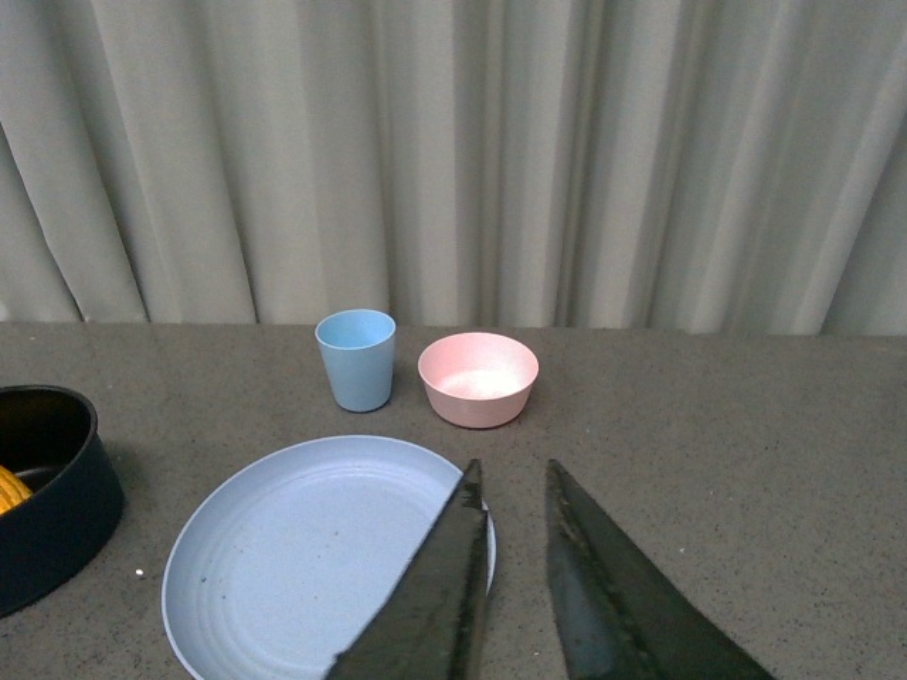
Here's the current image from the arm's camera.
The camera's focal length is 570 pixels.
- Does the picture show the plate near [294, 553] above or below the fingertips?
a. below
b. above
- a.
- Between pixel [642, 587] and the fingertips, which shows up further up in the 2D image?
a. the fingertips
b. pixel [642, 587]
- a.
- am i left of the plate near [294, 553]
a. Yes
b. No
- b.
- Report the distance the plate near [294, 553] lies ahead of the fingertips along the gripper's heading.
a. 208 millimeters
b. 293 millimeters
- a.
